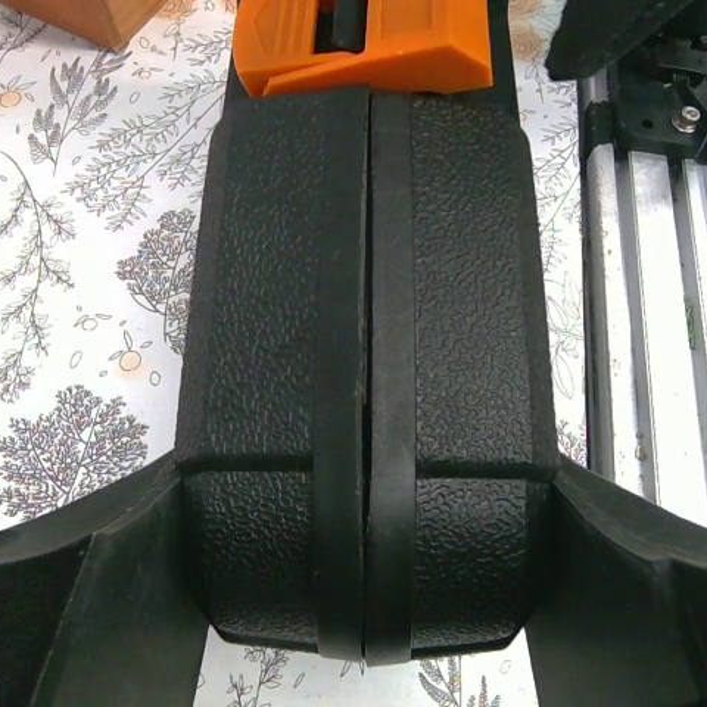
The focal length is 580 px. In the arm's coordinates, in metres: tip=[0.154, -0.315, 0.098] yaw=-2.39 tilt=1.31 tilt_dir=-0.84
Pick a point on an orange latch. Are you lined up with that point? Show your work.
Orange latch: pixel (426, 44)
Going straight down, the gripper lands at: (367, 432)
Offset right in the image ≈ 0.006 m
Offset up in the image ≈ 0.052 m
Image right, in the arm's axes = (cos(yaw), sin(yaw)) = (cos(-2.39), sin(-2.39)) = (-0.731, -0.683)
Image up, in the arm's axes = (-sin(yaw), cos(yaw)) = (0.683, -0.731)
Move = offset right × image right + offset up × image up = 0.006 × (-0.731, -0.683) + 0.052 × (0.683, -0.731) = (0.031, -0.042) m
Target = tip + move = (0.154, -0.315) + (0.031, -0.042) = (0.185, -0.357) m
Length of the move = √(0.031² + (-0.042)²) = 0.052 m
Lined up (within 0.02 m)? 0.052 ≥ 0.02, so no
